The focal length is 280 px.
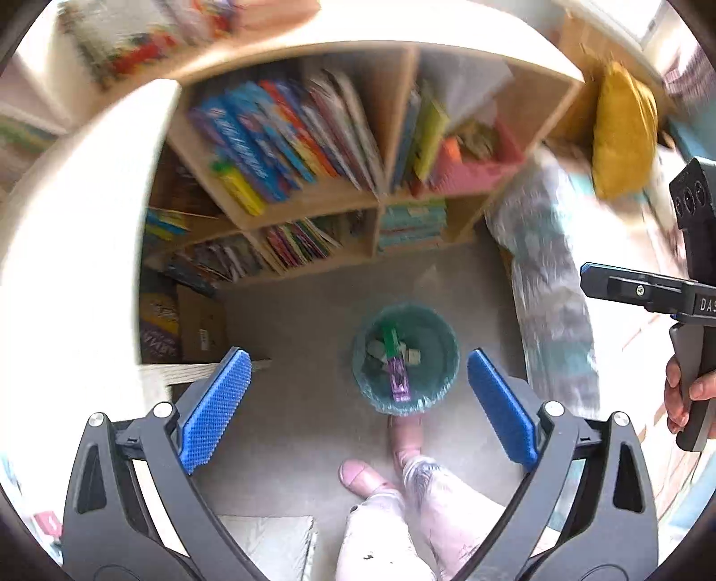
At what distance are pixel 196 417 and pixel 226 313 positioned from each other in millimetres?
931

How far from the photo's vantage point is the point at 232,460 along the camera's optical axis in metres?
0.73

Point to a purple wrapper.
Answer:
[400,380]

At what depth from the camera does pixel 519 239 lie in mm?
654

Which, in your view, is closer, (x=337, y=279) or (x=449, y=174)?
(x=449, y=174)

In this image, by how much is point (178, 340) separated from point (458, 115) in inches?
30.63

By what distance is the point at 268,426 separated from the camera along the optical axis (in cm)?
78.6

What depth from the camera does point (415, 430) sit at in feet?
2.42

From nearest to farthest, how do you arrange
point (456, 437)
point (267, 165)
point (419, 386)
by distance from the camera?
point (267, 165) → point (419, 386) → point (456, 437)

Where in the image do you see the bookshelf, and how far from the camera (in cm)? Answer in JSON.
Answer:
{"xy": [322, 197], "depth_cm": 54.3}

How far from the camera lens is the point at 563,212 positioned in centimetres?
48.9

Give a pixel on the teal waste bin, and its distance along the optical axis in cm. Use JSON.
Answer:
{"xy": [436, 331], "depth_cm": 62.6}

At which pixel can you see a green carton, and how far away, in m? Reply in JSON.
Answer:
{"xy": [389, 338], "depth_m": 0.703}

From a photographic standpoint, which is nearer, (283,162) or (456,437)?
(283,162)

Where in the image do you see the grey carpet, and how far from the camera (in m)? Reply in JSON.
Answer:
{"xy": [304, 335], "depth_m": 0.877}

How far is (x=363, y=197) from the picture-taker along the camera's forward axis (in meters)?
0.54

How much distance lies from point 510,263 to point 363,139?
0.65 metres

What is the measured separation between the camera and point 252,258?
2.690 feet

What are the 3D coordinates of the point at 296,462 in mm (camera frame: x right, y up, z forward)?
(-203, -576, 742)

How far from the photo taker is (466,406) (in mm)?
807

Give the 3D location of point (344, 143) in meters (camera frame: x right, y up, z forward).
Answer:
(-0.022, 0.218, 0.386)

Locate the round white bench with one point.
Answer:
(67, 250)

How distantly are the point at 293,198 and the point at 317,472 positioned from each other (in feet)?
2.64
